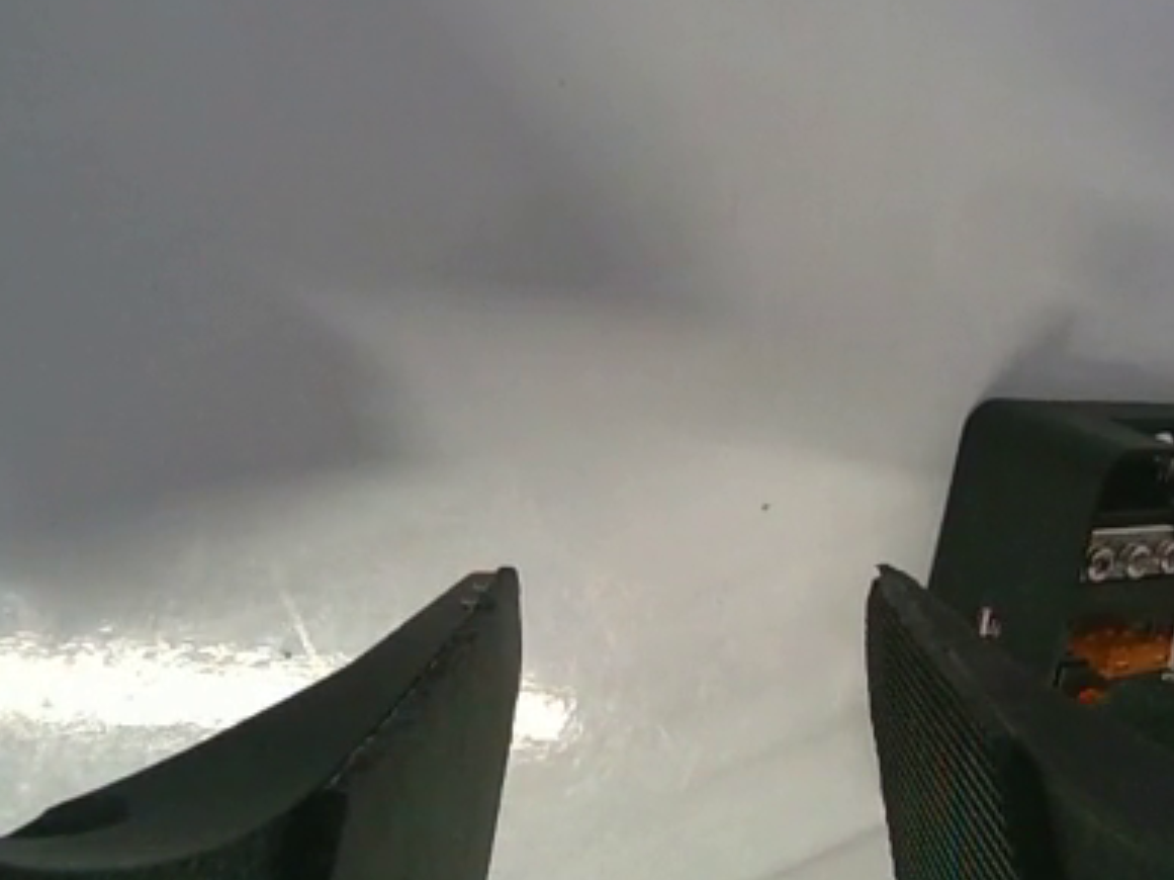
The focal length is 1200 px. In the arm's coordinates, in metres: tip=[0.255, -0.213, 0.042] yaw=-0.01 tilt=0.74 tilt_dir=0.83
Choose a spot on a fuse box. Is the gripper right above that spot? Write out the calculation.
Fuse box: pixel (1057, 514)
Where the gripper would land: (556, 487)
Error right in the image ≈ 0.076 m
Error up in the image ≈ -0.011 m
Image right, in the arm's axes = (cos(yaw), sin(yaw)) = (cos(-0.01), sin(-0.01)) = (1.000, -0.010)
Image up, in the arm's axes = (-sin(yaw), cos(yaw)) = (0.010, 1.000)
Move = error right * image right + error up * image up = 0.076 * (1.000, -0.010) + (-0.011) * (0.010, 1.000) = (0.076, -0.012) m
Target = tip + move = (0.255, -0.213) + (0.076, -0.012) = (0.331, -0.225) m
Length of the move = sqrt(0.076^2 + (-0.012)^2) = 0.077 m
Lined up (within 0.02 m)? 0.077 >= 0.02, so no
